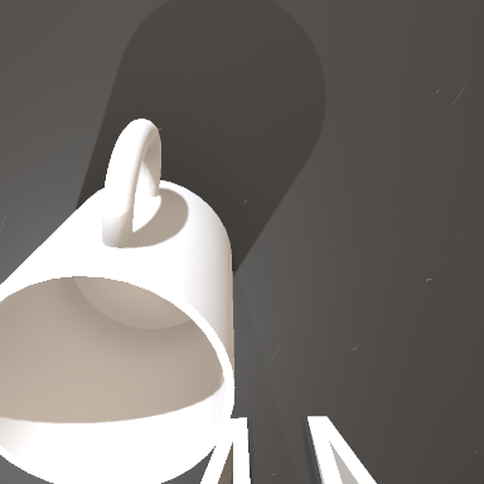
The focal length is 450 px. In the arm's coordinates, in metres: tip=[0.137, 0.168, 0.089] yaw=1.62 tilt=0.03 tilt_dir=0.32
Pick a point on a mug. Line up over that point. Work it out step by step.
Mug: at (110, 342)
Spot straight below the gripper: (249, 225)
Gap right in the image ≈ -0.076 m
Gap up in the image ≈ -0.055 m
Image right, in the arm's axes = (cos(yaw), sin(yaw)) = (cos(1.62), sin(1.62)) = (-0.049, 0.999)
Image up, in the arm's axes = (-sin(yaw), cos(yaw)) = (-0.999, -0.049)
Move = gap right · image right + gap up · image up = -0.076 · (-0.049, 0.999) + (-0.055) · (-0.999, -0.049) = (0.059, -0.073) m
Goal = tip + move = (0.137, 0.168) + (0.059, -0.073) = (0.196, 0.095) m
Distance to move = √(0.059² + (-0.073)²) = 0.094 m
Lined up before the move (within 0.02 m)? 0.094 ≥ 0.02, so no
